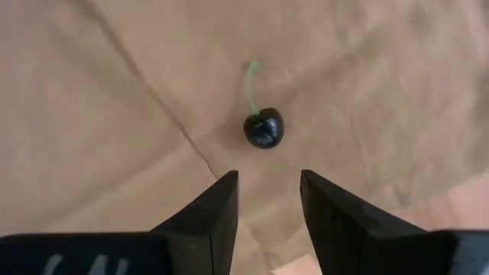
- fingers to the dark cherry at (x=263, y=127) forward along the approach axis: 4.8 centimetres
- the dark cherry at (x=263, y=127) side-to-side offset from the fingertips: left by 0.2 centimetres
